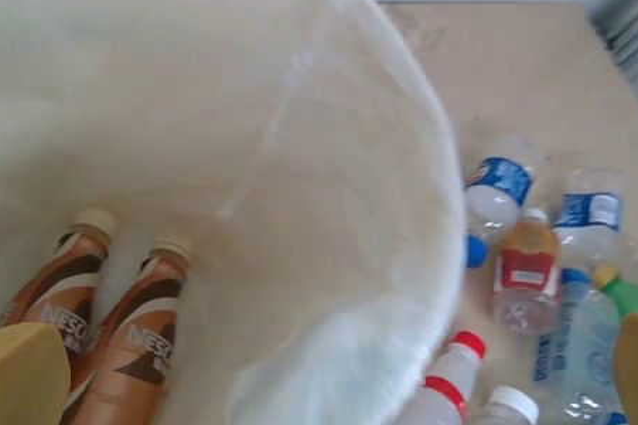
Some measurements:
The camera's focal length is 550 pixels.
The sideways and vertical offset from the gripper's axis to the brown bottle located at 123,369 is 5 inches to the left and 9 inches down.
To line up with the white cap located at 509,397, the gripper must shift right.
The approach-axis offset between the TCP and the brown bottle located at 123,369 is 7 inches.
